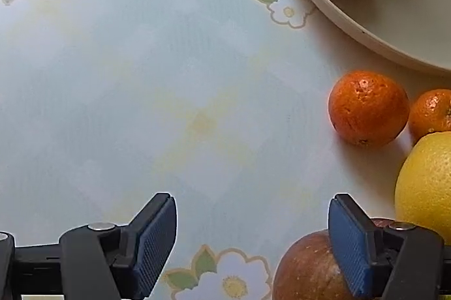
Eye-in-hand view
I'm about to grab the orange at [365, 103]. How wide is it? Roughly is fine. 4 cm
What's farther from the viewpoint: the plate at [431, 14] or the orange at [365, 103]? the plate
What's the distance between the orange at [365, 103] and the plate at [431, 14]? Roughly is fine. 12 cm
